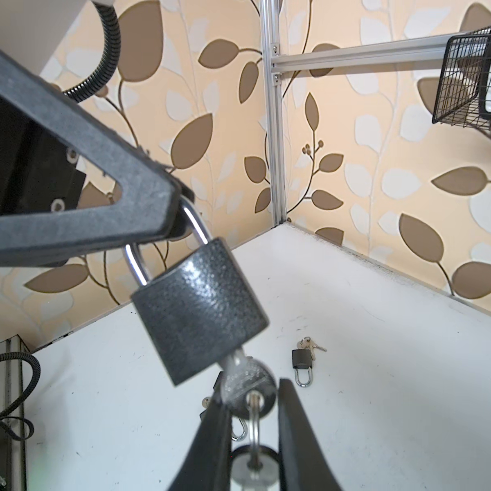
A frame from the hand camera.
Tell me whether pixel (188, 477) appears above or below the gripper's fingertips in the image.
below
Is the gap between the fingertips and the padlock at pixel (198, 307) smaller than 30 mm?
no
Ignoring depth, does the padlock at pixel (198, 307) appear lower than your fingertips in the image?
no
